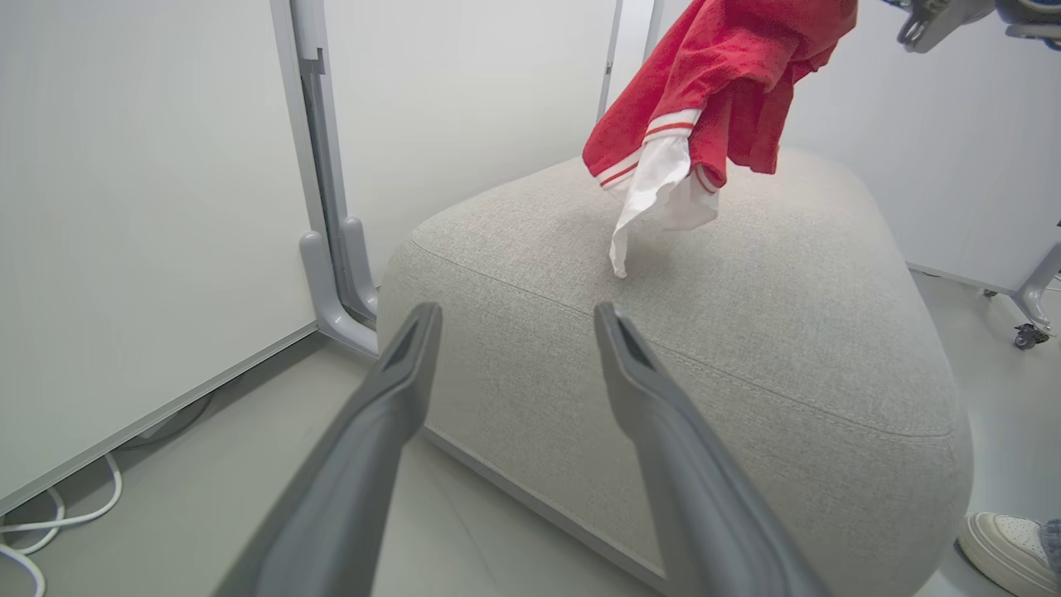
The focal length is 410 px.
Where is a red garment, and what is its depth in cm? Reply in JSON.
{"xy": [742, 46], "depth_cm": 24.6}
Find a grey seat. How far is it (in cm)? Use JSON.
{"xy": [767, 297], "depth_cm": 33.8}
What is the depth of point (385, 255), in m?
0.812
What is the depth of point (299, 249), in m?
0.639
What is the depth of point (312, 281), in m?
0.677
